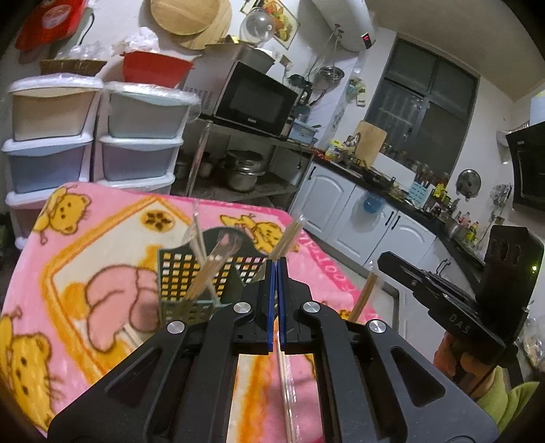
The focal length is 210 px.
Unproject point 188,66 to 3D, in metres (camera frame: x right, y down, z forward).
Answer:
(-0.292, -0.530, 0.555)

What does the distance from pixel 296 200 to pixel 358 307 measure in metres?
1.72

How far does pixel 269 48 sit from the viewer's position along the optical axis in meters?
1.11

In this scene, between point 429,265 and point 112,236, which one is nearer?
point 112,236

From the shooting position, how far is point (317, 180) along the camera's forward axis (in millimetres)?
1733

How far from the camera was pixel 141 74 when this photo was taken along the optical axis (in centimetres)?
46.5

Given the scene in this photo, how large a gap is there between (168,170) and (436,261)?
66.07 inches

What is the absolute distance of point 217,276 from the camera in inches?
11.41

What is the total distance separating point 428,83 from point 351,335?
2.76 metres

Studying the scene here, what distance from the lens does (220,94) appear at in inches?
27.84

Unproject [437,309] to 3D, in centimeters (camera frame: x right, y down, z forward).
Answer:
(11.7, 6.5, 10.3)

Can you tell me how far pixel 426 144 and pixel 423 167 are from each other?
0.911 ft

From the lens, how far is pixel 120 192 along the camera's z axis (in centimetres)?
48.0

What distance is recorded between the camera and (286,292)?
9.1 cm

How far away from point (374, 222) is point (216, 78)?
4.870 feet

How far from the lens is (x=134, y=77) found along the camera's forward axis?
46.3cm

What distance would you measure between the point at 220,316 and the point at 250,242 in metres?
0.21

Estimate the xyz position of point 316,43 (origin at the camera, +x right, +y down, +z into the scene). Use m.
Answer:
(0.398, -1.548, 1.366)

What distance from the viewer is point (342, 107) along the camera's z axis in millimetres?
1900

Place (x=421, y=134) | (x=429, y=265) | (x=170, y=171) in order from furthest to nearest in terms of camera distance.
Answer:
(x=421, y=134), (x=429, y=265), (x=170, y=171)

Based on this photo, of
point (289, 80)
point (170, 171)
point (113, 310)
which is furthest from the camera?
point (289, 80)

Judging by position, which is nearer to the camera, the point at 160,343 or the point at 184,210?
the point at 160,343

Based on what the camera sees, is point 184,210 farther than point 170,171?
No
